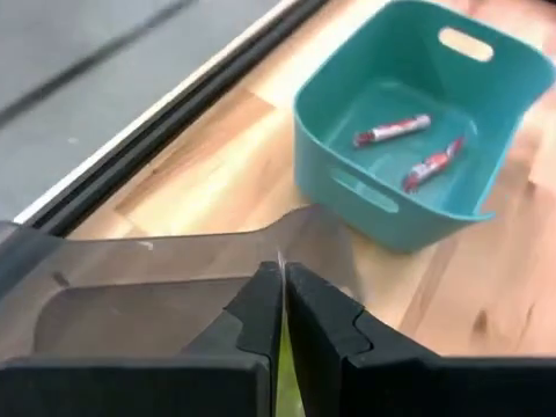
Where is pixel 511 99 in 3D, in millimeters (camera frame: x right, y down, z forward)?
(197, -93, 332)

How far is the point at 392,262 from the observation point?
288mm

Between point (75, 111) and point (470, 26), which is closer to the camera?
point (470, 26)

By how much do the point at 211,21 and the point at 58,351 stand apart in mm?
1834

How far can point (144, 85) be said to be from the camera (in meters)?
1.55

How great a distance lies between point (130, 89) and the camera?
153.0 cm

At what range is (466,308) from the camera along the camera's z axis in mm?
277

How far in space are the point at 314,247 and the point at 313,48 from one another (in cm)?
23.1

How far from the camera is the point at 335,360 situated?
0.06 meters

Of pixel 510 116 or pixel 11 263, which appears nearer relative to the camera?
pixel 11 263

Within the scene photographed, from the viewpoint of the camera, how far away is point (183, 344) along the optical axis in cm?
22.8

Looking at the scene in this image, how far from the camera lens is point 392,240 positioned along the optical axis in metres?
0.27

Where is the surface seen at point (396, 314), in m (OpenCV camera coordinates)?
(0.082, 0.074, 0.267)

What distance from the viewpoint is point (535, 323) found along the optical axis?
278 millimetres

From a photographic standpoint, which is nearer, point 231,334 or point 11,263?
point 231,334

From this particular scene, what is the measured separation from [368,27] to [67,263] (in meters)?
0.29

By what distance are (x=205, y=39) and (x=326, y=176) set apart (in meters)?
1.69

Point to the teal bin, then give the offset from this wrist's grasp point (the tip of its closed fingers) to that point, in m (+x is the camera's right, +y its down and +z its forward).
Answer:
[350,190], offset (0.045, -0.032, 0.141)
